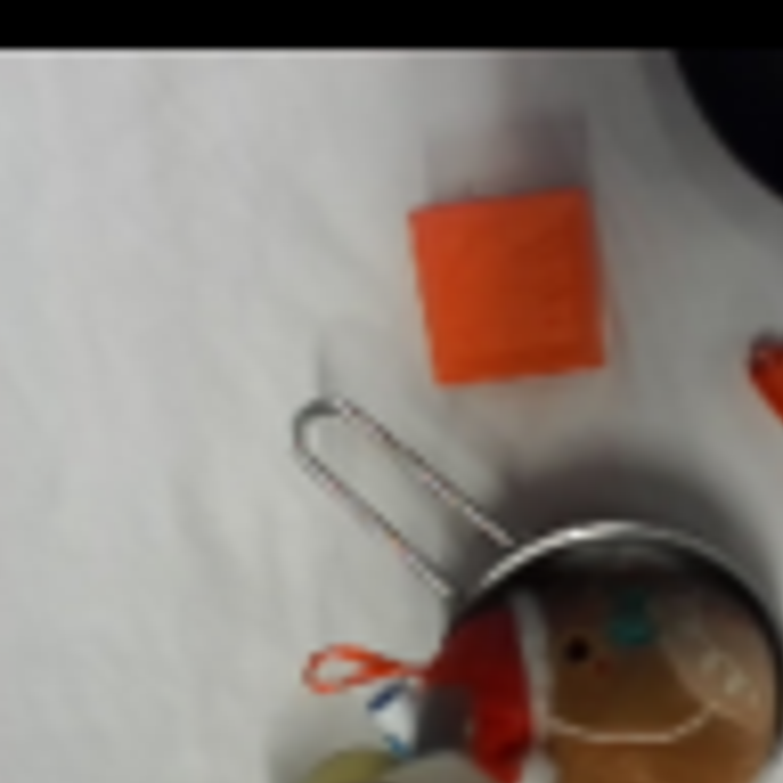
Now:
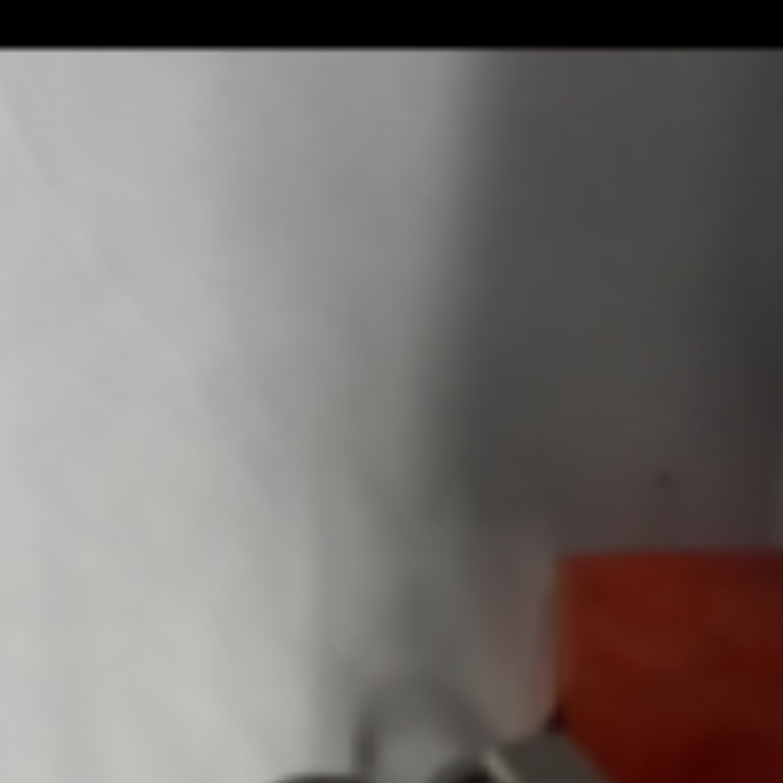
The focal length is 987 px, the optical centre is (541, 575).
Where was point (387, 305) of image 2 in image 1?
[307, 98]
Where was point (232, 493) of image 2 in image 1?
[236, 210]
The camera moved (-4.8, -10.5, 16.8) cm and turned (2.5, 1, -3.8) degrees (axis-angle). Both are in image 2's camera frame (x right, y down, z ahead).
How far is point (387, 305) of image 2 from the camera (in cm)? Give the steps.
Match in image 1: (307, 98)
Lens distortion: small
With the camera's turn undone = (307, 98) rotated by (-2.5, -1, 3.8) degrees = (324, 134)
Disparity in y = 134 - 305 = -171 px
Pixels from centre = 134 - 575 = -441 px
Depth = (focal length * move down - pixels from centre * move ahead) / disparity = (987 * (-10.5) - (-441) * 16.8) / (-171) = (-10363.5 - (-7408.8)) / (-171) = -2954.7 / (-171) = 17.3 cm
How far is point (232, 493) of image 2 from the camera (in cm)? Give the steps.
Match in image 1: (236, 210)
Lens distortion: small
With the camera's turn undone = (236, 210) rotated by (-2.5, -1, 3.8) degrees = (245, 237)
Disparity in y = 237 - 493 = -256 px
Pixels from centre = 237 - 575 = -338 px
Depth = (focal length * move down - pixels from centre * move ahead) / disparity = (987 * (-10.5) - (-338) * 16.8) / (-256) = (-10363.5 - (-5678.4)) / (-256) = -4685.1 / (-256) = 18.3 cm
